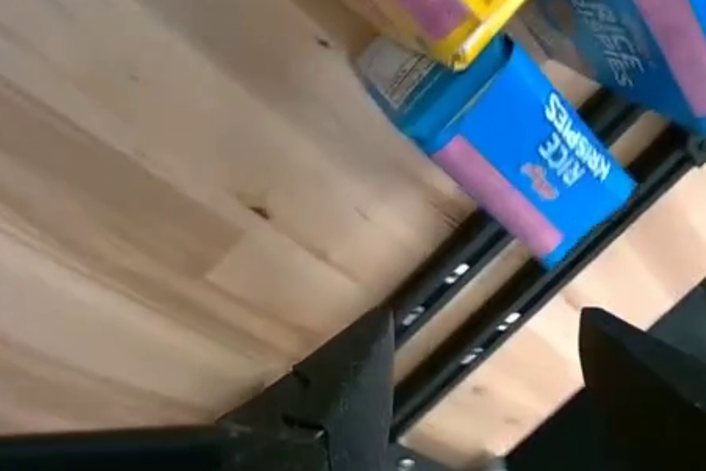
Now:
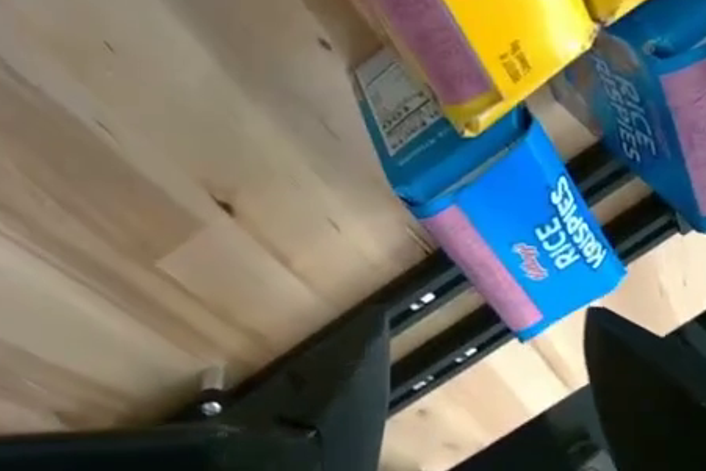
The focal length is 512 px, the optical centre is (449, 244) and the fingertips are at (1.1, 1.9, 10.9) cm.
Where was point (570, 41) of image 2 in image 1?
out of view
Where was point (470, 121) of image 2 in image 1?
[457, 52]
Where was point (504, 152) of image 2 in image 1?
[494, 78]
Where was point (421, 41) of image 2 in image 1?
out of view
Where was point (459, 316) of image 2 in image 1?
[498, 284]
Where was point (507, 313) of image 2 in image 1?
[529, 239]
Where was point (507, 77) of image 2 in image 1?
[481, 1]
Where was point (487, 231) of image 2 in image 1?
[494, 156]
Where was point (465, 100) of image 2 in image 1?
[449, 32]
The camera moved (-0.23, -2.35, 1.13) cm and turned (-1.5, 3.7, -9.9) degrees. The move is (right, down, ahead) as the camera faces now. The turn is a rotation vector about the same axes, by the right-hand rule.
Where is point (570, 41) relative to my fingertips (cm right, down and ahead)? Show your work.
In image 1: out of view, so can't triangulate
Estimated depth ≈ 11.0 cm
Right of the camera = (x - centre x) * depth / focal length = (570 - 449) * 11.0 / 512 = 2.6 cm
Down from the camera = (y - centre y) * depth / focal length = (41 - 244) * 11.0 / 512 = -4.4 cm
From the fingertips = (right, down, depth) - fingertips = (2.6, -4.4, 11.0) - (1.1, 1.9, 10.9) = (1.5, -6.3, 0.1) cm
Is that point where the fingertips would close? no
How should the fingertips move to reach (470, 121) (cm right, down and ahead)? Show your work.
In image 1: (457, 52)
Lens distortion: small
With the camera's turn undone = (457, 52) rotated by (1.5, -3.7, 9.9) degrees = (458, 38)
Shift in y = 38 - 121 = -83 px
Pixels from centre = 38 - 244 = -206 px
Depth = (focal length * move down - pixels from centre * move ahead) / shift = (512 * (-2.35) - (-206) * 1.13) / (-83) = (-1203.2 - (-232.78)) / (-83) = -970.42 / (-83) = 11.7 cm
Right of the camera = (x - centre x) * depth / focal length = (470 - 449) * 11.7 / 512 = 0.5 cm
Down from the camera = (y - centre y) * depth / focal length = (121 - 244) * 11.7 / 512 = -2.8 cm
From the fingertips = (right, down, depth) - fingertips = (0.5, -2.8, 11.7) - (1.1, 1.9, 10.9) = (-0.6, -4.7, 0.8) cm
Is that point where the fingertips would close? no
